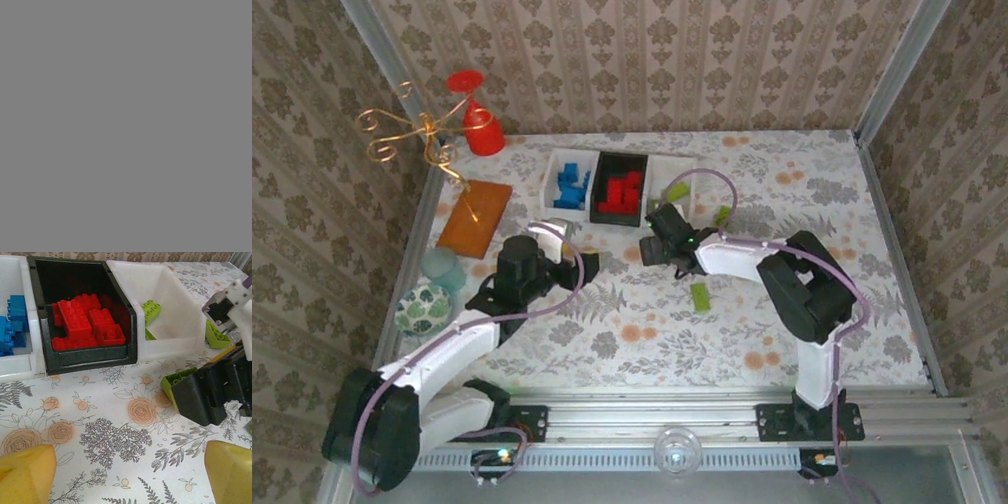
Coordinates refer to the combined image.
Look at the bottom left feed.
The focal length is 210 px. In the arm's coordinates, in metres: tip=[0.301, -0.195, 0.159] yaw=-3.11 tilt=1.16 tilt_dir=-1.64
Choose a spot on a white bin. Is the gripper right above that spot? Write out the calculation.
White bin: pixel (177, 341)
Spot straight below the gripper: (97, 503)
Gap right in the image ≈ 0.096 m
Gap up in the image ≈ 0.206 m
Image right, in the arm's axes = (cos(yaw), sin(yaw)) = (cos(-3.11), sin(-3.11)) = (-1.000, -0.032)
Image up, in the arm's axes = (-sin(yaw), cos(yaw)) = (0.032, -1.000)
Move = gap right × image right + gap up × image up = 0.096 × (-1.000, -0.032) + 0.206 × (0.032, -1.000) = (-0.089, -0.209) m
Goal = tip + move = (0.301, -0.195) + (-0.089, -0.209) = (0.212, -0.404) m
Distance to move = √((-0.089)² + (-0.209)²) = 0.227 m
Lined up (within 0.02 m)? 0.227 ≥ 0.02, so no
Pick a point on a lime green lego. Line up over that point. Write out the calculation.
Lime green lego: pixel (150, 308)
Spot straight below the gripper: (97, 503)
Gap right in the image ≈ 0.069 m
Gap up in the image ≈ 0.313 m
Image right, in the arm's axes = (cos(yaw), sin(yaw)) = (cos(-3.11), sin(-3.11)) = (-1.000, -0.032)
Image up, in the arm's axes = (-sin(yaw), cos(yaw)) = (0.032, -1.000)
Move = gap right × image right + gap up × image up = 0.069 × (-1.000, -0.032) + 0.313 × (0.032, -1.000) = (-0.059, -0.315) m
Goal = tip + move = (0.301, -0.195) + (-0.059, -0.315) = (0.242, -0.510) m
Distance to move = √((-0.059)² + (-0.315)²) = 0.320 m
Lined up before moving (within 0.02 m)? 0.320 ≥ 0.02, so no
